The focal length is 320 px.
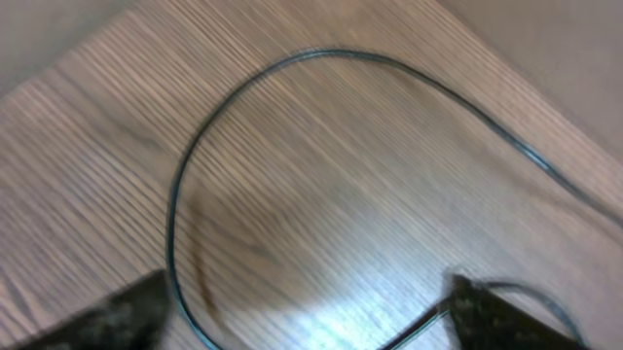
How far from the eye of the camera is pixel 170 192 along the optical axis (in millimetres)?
222

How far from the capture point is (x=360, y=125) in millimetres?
249

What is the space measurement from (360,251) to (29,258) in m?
0.220

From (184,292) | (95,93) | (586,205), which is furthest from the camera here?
(586,205)

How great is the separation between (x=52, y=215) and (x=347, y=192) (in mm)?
203

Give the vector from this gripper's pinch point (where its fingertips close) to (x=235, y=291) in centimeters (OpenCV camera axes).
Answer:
(-5.2, 4.5, 11.9)

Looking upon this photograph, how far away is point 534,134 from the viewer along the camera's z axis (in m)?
0.266

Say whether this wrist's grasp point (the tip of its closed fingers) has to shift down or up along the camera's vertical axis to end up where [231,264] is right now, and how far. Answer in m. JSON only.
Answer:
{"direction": "down", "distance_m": 0.028}

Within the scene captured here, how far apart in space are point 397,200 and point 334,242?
2.29 inches

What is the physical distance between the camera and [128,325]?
7.3cm

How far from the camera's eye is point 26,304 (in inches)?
7.79

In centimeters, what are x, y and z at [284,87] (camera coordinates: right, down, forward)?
(-2.2, -7.0, 24.9)

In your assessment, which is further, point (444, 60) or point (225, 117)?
point (444, 60)

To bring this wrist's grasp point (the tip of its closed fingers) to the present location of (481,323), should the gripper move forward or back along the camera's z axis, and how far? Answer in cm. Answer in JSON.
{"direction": "back", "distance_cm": 2.0}

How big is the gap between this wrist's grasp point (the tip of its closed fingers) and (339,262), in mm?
135

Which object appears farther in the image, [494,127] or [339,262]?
[494,127]

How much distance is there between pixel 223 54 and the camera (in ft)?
0.815

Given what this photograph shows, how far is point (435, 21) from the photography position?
0.278m

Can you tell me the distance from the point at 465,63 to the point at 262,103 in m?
0.179

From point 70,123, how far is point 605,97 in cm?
40.1

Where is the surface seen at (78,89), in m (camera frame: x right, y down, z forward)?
(-0.172, -0.063, 0.229)

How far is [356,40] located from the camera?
265mm

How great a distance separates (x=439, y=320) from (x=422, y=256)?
0.151 feet

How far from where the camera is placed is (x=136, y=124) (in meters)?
0.229

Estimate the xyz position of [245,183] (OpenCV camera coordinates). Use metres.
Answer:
(-0.048, 0.005, 0.230)

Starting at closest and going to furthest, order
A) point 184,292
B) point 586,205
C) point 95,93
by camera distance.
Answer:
point 184,292, point 95,93, point 586,205
